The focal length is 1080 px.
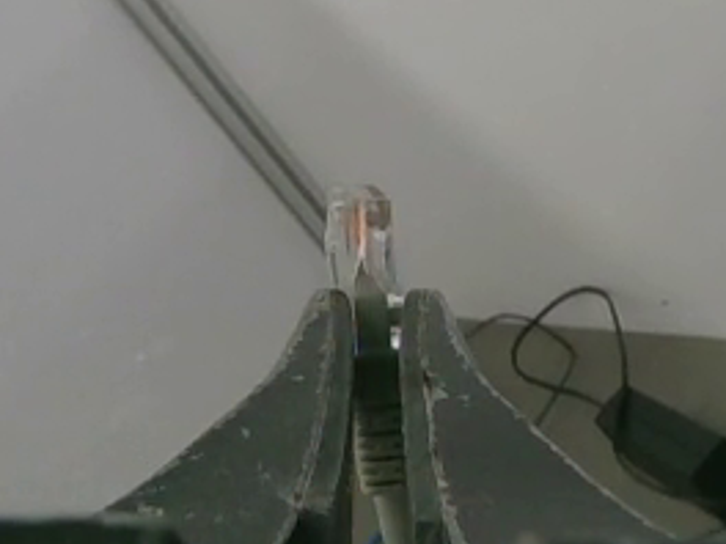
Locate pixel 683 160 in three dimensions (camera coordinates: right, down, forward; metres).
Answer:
(0.218, -0.076, 0.721)

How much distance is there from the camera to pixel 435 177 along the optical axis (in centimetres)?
92.1

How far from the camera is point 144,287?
98.2cm

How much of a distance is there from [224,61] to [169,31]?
5.8 cm

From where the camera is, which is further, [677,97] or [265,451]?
[677,97]

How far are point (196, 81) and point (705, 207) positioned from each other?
0.48 m

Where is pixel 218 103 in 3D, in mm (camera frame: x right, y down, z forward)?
(-133, -158, 995)

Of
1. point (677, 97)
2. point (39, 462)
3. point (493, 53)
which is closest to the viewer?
point (677, 97)

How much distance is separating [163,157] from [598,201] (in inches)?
15.80

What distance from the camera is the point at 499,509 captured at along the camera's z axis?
0.08 metres

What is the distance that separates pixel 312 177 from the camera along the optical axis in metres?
1.05

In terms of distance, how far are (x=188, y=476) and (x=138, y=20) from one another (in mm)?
918

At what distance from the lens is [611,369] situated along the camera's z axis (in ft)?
2.95

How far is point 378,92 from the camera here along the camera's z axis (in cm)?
87.2

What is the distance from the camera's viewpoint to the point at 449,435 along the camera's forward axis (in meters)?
0.10

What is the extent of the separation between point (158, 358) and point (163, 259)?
0.293 ft

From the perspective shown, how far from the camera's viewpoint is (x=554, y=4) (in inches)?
26.76

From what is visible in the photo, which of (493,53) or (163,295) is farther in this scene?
(163,295)

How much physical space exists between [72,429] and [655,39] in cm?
59.3

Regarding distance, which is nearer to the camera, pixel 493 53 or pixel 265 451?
pixel 265 451

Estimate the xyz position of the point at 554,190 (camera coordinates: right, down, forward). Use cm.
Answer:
(15.0, -6.4, 83.5)

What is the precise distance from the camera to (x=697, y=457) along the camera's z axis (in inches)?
27.71

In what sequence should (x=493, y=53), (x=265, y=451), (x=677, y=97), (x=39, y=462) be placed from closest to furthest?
(x=265, y=451), (x=677, y=97), (x=493, y=53), (x=39, y=462)
